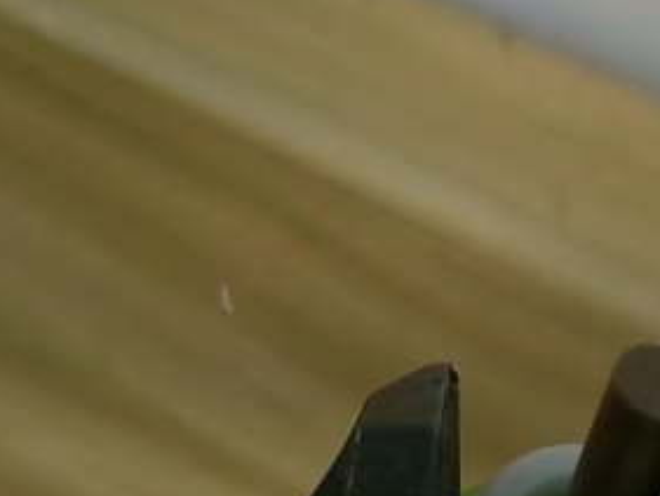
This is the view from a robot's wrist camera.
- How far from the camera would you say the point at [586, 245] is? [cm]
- 23.1 centimeters
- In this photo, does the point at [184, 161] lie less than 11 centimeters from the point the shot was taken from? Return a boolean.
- False
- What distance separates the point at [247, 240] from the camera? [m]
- 0.231 meters
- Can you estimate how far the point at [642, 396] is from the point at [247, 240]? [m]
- 0.172 meters
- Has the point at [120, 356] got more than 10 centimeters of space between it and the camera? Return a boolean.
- True
